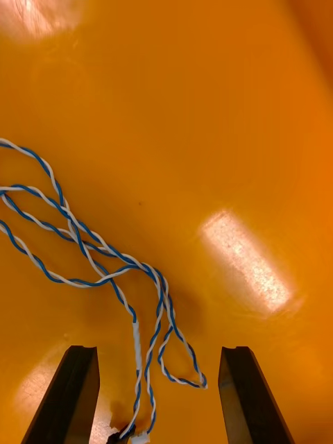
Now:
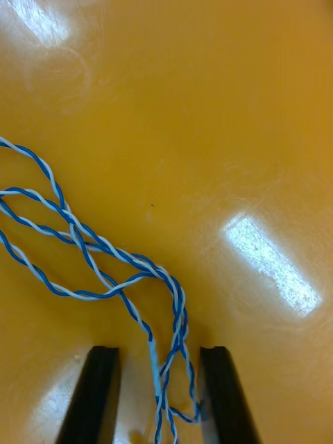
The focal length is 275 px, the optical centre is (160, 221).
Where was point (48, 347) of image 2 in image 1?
[42, 326]
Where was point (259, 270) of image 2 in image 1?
[231, 265]
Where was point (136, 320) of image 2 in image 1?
[123, 304]
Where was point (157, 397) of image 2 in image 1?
[137, 370]
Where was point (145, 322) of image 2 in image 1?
[130, 306]
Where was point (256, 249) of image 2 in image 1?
[229, 246]
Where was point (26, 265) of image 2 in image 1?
[26, 254]
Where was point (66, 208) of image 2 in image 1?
[64, 205]
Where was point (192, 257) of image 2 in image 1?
[173, 251]
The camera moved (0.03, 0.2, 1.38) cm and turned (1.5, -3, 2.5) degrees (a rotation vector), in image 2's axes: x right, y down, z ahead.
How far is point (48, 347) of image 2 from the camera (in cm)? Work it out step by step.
Same point in image 1: (42, 326)
Lens distortion: small
Without the rotation = (42, 326) rotated by (-1.5, 3, -2.5) degrees = (62, 337)
Parallax in x = 62 - 48 = 14 px
Pixels from centre = 62 - 160 = -98 px
Depth = (focal length × move right - pixels from centre × move ahead) / parallax = (275 × 0.03 - (-98) × 1.38) / 14 = (8.25 - (-135.24)) / 14 = 143.49 / 14 = 10.2 cm
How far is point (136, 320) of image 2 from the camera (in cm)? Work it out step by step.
Same point in image 1: (123, 304)
Lens distortion: small
Without the rotation = (123, 304) rotated by (-1.5, 3, -2.5) degrees = (141, 313)
Parallax in y = 313 - 320 = -7 px, too small to triangulate
Depth ≈ 10.0 cm
